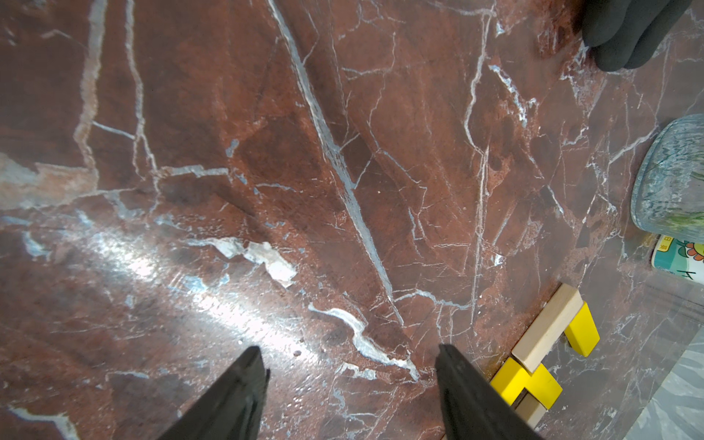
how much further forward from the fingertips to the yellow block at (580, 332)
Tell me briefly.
Around 13.1 cm forward.
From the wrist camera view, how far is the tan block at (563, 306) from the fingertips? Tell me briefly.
26.7 cm from the fingertips.
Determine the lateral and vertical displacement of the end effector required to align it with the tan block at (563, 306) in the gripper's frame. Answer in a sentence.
Go 21.6 cm right and 9.9 cm down.
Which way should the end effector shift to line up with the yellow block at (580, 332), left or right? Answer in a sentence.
The answer is right.
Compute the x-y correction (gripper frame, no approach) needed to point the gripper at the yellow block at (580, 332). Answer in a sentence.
You'd move 26.0 cm right and 14.5 cm down.
